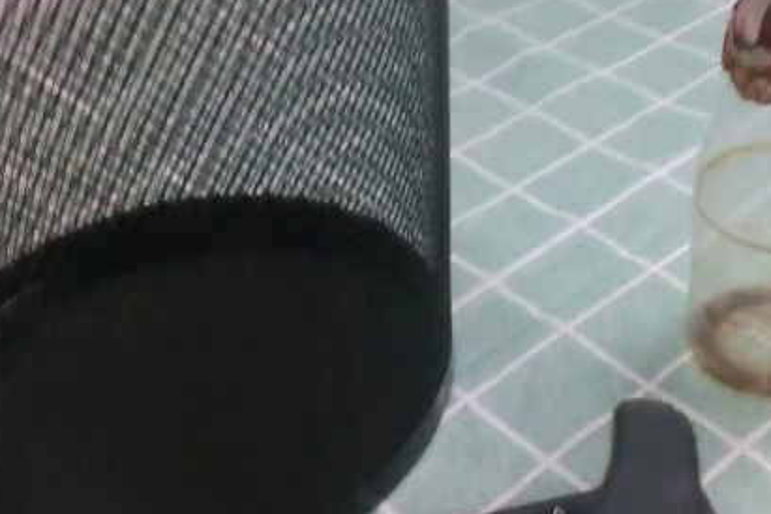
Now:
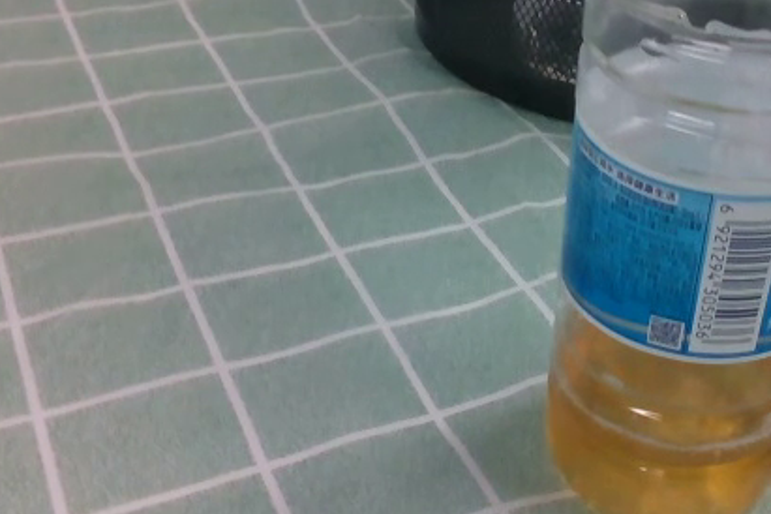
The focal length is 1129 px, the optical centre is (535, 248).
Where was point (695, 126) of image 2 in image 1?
out of view
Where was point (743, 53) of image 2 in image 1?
out of view
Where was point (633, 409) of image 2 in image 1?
out of view
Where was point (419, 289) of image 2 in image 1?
out of view
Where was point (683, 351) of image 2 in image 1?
out of view
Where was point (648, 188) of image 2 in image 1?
out of view
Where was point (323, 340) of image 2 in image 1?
out of view
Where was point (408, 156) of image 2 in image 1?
out of view
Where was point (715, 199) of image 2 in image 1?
out of view
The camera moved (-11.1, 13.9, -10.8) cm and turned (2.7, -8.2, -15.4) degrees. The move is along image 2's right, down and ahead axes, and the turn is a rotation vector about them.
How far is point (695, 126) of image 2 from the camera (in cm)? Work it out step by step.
Match in image 1: out of view, so can't triangulate
Depth ≈ 21.2 cm
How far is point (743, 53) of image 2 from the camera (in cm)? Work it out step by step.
Match in image 1: out of view, so can't triangulate
Depth ≈ 20.4 cm
